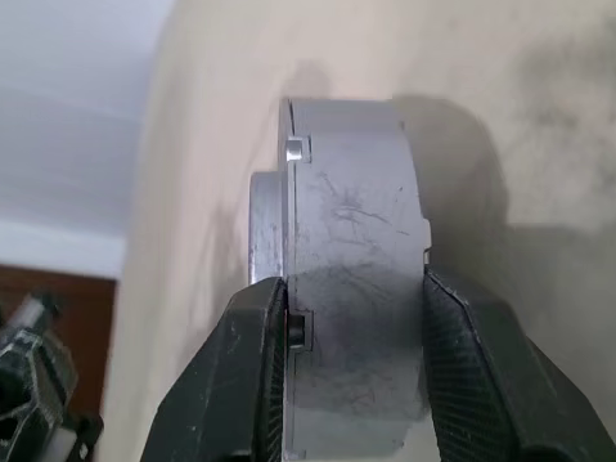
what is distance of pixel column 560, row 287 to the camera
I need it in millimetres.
Its depth is about 102 millimetres.
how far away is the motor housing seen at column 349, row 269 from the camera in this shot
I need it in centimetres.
8.9 centimetres or so.
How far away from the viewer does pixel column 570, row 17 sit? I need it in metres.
It's 0.109 metres away.
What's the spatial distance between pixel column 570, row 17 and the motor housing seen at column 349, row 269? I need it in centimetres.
Around 7.4 centimetres.
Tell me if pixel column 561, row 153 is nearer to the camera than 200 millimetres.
yes
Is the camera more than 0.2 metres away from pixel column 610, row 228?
no
